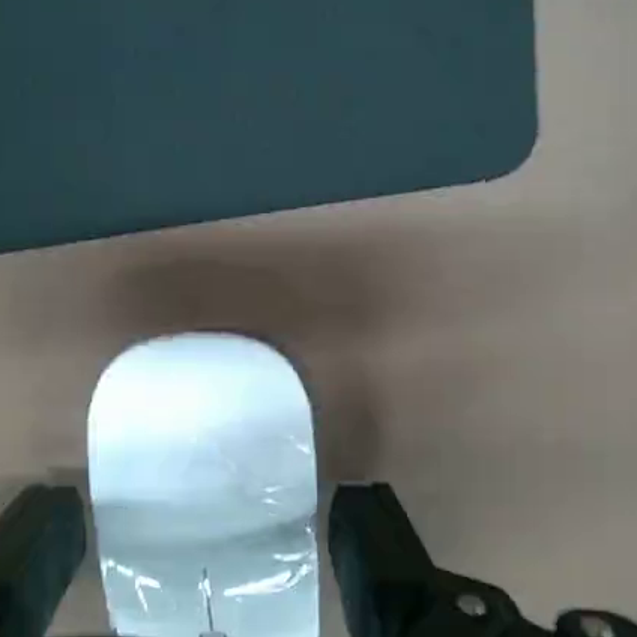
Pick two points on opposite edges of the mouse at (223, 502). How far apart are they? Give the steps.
Physical size ~ 5.5 cm
Endpoints: (90, 502), (316, 502)
Apparent size = 316 - 90 = 226 px
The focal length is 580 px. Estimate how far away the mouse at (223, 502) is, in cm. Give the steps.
Depth = focal length * physical size / apparent size = 580 * 5.5 / 226 = 14.1 cm
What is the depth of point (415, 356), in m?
0.151
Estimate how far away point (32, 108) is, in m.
0.141
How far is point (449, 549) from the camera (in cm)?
16.5
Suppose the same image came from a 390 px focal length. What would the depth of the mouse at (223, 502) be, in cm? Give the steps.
Depth = focal length * physical size / apparent size = 390 * 5.5 / 226 = 9.5 cm
